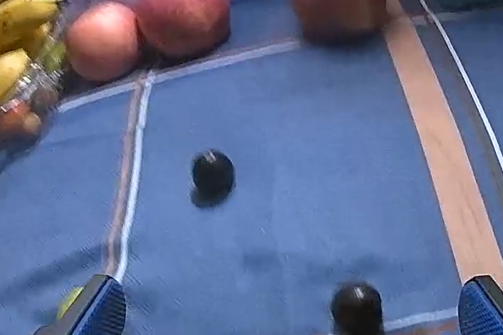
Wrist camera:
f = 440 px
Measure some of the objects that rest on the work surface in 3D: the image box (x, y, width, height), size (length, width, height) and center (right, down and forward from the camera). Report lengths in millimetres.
1. black round fruit: [192, 150, 43, 50]; [25, 17, 20]; [-23, 5, 264] mm

